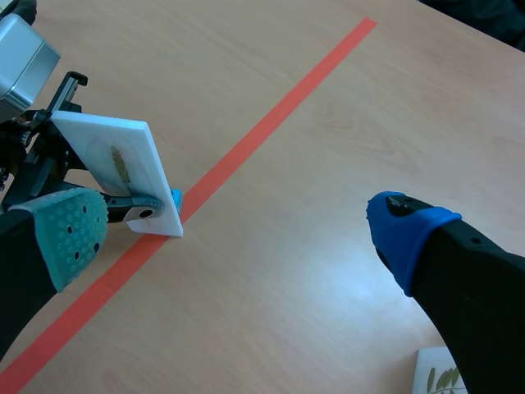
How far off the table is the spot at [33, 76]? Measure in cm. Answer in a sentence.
The spot at [33, 76] is 15.7 cm above the table.
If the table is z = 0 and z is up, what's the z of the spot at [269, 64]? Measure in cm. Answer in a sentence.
Relative to the table, the height of the spot at [269, 64] is 0.0 cm.
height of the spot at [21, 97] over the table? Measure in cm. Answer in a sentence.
Relative to the table, the height of the spot at [21, 97] is 15.7 cm.
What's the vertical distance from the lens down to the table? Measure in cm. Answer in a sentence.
The lens's height over the table is 28.9 cm.
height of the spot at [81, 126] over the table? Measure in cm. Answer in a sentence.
The spot at [81, 126] is 13.2 cm above the table.
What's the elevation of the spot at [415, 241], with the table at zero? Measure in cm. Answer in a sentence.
Relative to the table, the height of the spot at [415, 241] is 21.1 cm.
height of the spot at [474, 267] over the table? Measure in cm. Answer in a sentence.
Relative to the table, the height of the spot at [474, 267] is 22.6 cm.
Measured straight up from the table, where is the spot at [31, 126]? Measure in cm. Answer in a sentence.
The spot at [31, 126] is 12.1 cm above the table.
